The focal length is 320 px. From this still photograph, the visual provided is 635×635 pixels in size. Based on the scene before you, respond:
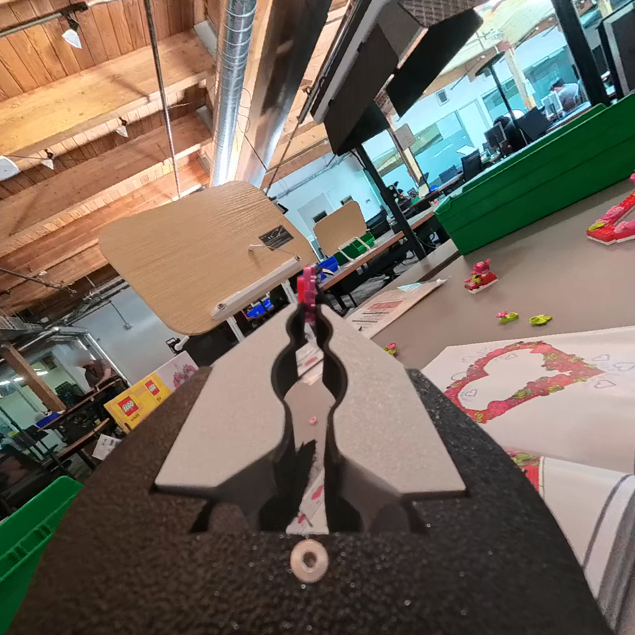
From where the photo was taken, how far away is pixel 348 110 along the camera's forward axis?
2.117 ft

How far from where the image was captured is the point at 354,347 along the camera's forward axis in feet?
0.344

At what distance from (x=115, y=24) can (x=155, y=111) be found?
4.185ft

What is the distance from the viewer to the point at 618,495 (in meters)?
0.122

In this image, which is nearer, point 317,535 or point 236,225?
point 317,535

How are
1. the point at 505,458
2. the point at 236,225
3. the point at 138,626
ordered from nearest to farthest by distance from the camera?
the point at 138,626
the point at 505,458
the point at 236,225

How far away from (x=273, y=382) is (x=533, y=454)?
16.0 cm

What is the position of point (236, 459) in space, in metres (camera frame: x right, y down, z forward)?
(-0.018, 0.031, 0.066)

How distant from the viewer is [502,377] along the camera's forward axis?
0.234 m

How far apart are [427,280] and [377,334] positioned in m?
0.230

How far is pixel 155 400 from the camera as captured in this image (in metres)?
0.419

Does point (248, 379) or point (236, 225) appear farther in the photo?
point (236, 225)

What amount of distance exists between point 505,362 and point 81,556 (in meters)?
0.276

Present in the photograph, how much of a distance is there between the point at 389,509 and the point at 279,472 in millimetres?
25

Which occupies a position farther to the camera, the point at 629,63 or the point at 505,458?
the point at 629,63

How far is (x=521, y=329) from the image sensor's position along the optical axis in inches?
11.51

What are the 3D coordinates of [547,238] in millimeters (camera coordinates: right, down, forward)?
(318, -108, 467)

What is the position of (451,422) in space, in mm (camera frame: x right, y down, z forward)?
(33, 26, 78)

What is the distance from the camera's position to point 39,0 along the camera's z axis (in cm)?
231.8

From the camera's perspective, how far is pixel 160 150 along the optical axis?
4.302m

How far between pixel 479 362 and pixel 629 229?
208 millimetres

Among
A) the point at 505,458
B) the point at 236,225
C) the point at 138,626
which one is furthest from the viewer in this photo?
the point at 236,225

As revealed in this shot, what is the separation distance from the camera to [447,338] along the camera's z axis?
1.168 ft
